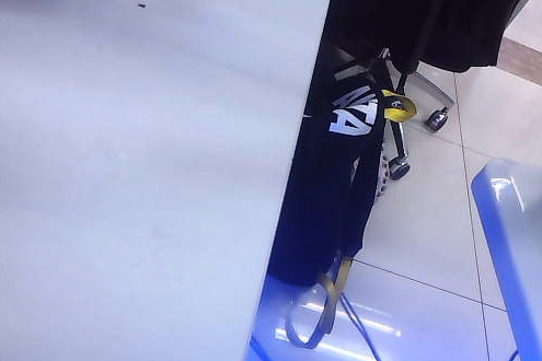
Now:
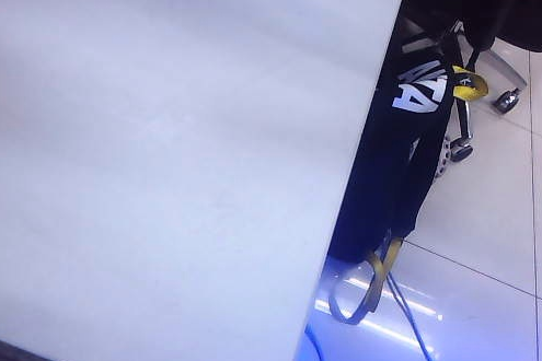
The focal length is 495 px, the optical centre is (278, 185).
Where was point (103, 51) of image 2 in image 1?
[31, 95]
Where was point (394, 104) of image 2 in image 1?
[331, 129]
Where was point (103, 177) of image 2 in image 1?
[36, 219]
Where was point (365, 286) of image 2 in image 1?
[320, 308]
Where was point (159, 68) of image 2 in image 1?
[89, 108]
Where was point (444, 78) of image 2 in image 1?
[374, 101]
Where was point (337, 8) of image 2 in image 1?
[262, 42]
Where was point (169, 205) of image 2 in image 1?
[105, 241]
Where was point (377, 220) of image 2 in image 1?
[325, 242]
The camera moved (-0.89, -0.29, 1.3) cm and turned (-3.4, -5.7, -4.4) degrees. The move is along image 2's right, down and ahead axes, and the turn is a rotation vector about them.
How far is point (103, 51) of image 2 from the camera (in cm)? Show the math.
In image 1: (31, 95)
Lens distortion: small
With the camera's turn undone = (31, 95) rotated by (3.4, 5.7, 4.4) degrees = (95, 52)
Shift in x = 95 - 103 = -8 px, too small to triangulate
Depth by eye ≈ 29.7 cm
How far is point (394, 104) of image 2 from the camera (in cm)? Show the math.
In image 1: (331, 129)
Lens distortion: small
With the camera's turn undone = (331, 129) rotated by (3.4, 5.7, 4.4) degrees = (388, 104)
Shift in x = 388 - 394 = -6 px, too small to triangulate
Depth by eye ≈ 87.8 cm
